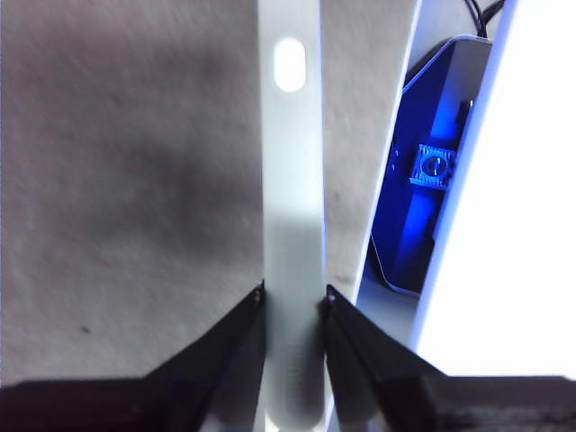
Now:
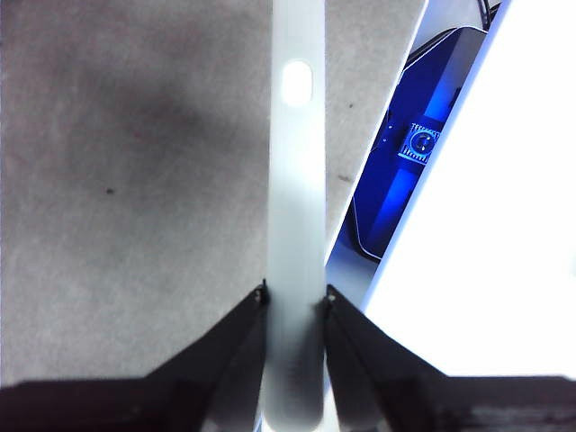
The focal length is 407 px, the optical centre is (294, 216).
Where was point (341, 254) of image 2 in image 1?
[369, 290]
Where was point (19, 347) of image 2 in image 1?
out of view
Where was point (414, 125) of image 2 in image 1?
[422, 147]
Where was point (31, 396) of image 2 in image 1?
on the gripper
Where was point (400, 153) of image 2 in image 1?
[411, 179]
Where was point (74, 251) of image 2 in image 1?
hidden
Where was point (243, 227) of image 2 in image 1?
hidden
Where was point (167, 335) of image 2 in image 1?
out of view
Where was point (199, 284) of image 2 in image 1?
hidden
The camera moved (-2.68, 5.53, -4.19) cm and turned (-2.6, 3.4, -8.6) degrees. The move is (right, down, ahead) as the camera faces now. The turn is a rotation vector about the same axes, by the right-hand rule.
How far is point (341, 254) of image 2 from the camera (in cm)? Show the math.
In image 1: (369, 290)
Lens distortion: small
Corrected for the turn = (369, 290) rotated by (2.6, -3.4, 8.6) degrees = (334, 279)
Disparity in y = 279 - 254 = 25 px
Pixels from centre = 279 - 216 = 63 px
Depth = (focal length * move down - pixels from centre * move ahead) / disparity = (407 * 5.53 - 63 * (-4.19)) / 25 = (2250.71 - (-263.97)) / 25 = 2514.68 / 25 = 100.6 cm
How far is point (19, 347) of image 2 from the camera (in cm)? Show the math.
In image 1: out of view, so can't triangulate
Depth ~ 29.9 cm
